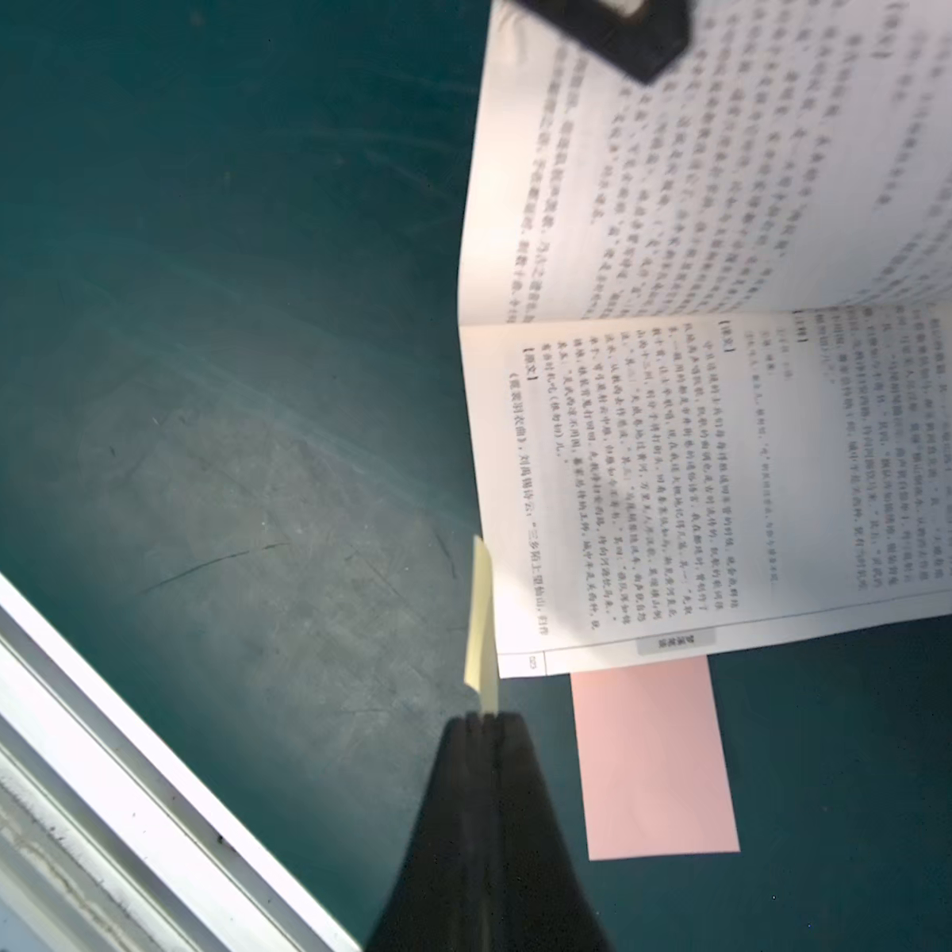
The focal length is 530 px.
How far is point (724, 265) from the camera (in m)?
0.162
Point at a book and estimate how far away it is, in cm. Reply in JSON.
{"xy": [742, 232], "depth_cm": 15.4}
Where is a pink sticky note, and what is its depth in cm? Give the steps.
Pixel: (658, 804)
Edges: (643, 666), (664, 854)
Size in the image = √((664 - 643)² + (854 - 666)²) = 189 px
True size ≈ 7.2 cm
Depth = focal length · true size / size in the image = 530 · 7.2 / 189 = 20.2 cm
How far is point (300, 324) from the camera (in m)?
0.209
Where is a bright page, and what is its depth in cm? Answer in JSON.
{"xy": [731, 477], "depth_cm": 20.5}
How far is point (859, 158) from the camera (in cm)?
13.8
